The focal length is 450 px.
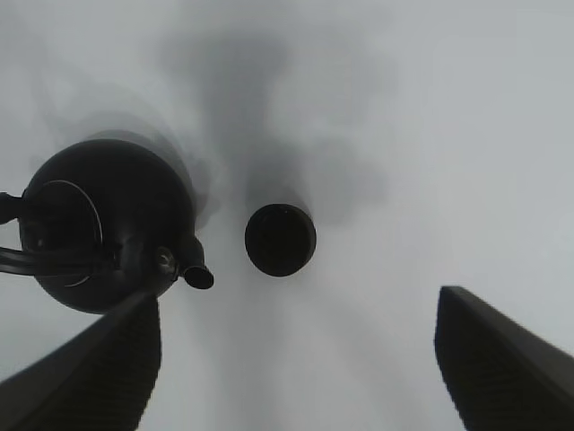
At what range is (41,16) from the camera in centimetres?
39.7

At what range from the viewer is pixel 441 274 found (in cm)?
28.8

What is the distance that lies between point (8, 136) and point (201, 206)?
0.622ft

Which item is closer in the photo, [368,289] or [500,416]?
[500,416]

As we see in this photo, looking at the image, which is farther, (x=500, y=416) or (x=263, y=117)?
(x=263, y=117)

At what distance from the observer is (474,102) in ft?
0.92

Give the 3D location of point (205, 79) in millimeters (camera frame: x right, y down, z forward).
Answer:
(-62, -92, 345)

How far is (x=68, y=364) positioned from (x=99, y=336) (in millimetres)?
10

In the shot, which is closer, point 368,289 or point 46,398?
point 46,398

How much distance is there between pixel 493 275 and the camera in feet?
0.91

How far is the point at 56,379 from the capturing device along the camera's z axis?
77mm

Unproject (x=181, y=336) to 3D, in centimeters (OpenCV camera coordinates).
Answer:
(-8.3, 10.7, 35.4)

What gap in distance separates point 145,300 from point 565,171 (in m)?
0.25

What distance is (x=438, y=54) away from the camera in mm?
289

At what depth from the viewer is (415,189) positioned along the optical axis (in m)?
0.29

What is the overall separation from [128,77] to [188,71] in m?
0.06

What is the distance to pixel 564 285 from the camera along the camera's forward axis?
0.871ft
